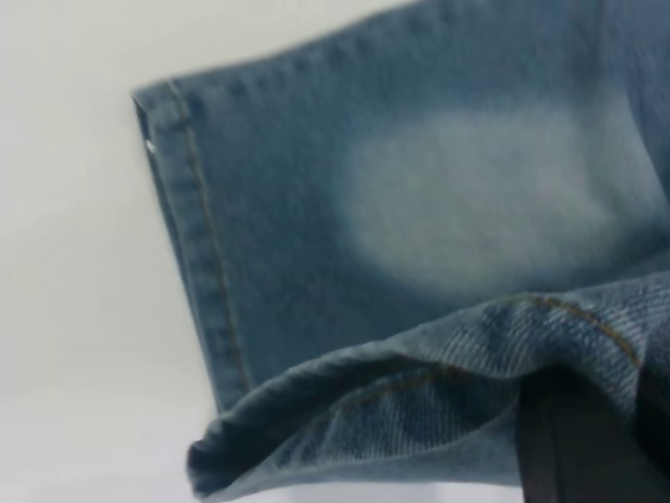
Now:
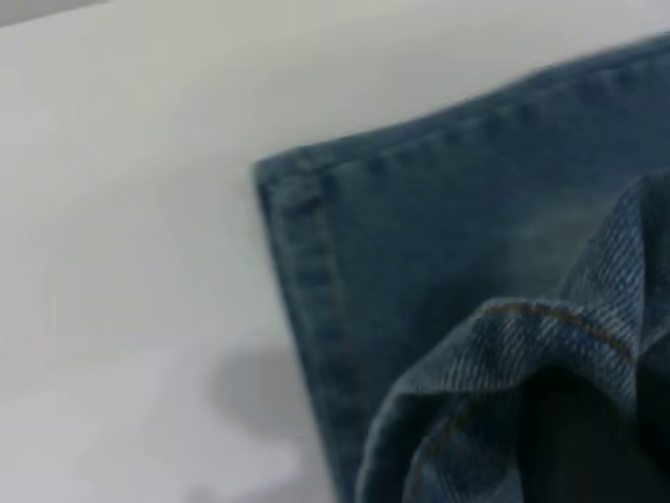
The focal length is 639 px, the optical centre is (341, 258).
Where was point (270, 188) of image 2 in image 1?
[148, 112]
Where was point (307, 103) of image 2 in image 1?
[182, 45]
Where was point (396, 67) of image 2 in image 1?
[259, 14]
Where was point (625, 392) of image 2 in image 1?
on the gripper
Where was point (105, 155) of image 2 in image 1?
[5, 93]
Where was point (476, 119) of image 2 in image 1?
[324, 53]
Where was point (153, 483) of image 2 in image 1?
[52, 358]
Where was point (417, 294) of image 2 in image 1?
[274, 194]
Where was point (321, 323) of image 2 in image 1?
[195, 221]
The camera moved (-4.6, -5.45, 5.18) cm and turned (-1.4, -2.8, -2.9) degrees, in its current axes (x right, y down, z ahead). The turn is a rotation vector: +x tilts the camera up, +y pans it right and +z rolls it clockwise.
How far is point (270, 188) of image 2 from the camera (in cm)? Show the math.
Match in image 1: (148, 112)
Lens distortion: small
Without the rotation = (148, 112) rotated by (1.4, 2.8, 2.9) degrees = (188, 89)
Parallax in y = 89 - 188 = -99 px
Pixels from centre = 89 - 258 = -169 px
Depth = (focal length · move down - pixels from centre · move ahead) / parallax = (639 · (-5.45) - (-169) · 5.18) / (-99) = (-3482.55 - (-875.42)) / (-99) = -2607.13 / (-99) = 26.3 cm
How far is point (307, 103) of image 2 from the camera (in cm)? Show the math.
Match in image 1: (182, 45)
Lens distortion: small
Without the rotation = (182, 45) rotated by (1.4, 2.8, 2.9) degrees = (225, 23)
Parallax in x = 225 - 307 = -82 px
Pixels from centre = 225 - 341 = -116 px
Depth = (focal length · move right - pixels from centre · move ahead) / parallax = (639 · (-4.6) - (-116) · 5.18) / (-82) = (-2939.4 - (-600.88)) / (-82) = -2338.52 / (-82) = 28.5 cm
